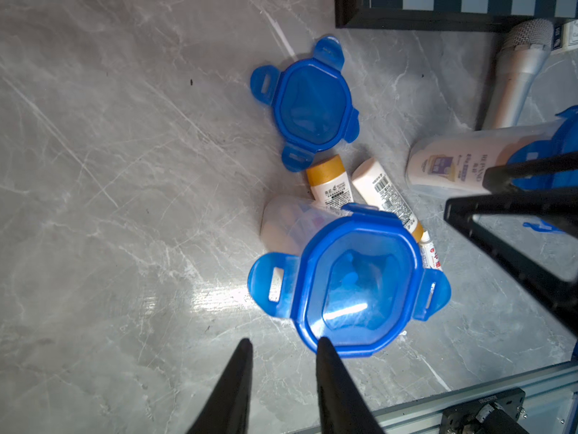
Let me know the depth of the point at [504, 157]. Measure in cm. 20.3 centimetres from the camera.
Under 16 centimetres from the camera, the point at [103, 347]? no
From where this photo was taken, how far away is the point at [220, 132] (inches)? About 9.3 inches from the camera.
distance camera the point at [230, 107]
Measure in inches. Roughly 9.3 inches.
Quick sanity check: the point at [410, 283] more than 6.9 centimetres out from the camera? yes
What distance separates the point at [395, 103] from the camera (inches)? Approximately 11.3 inches.
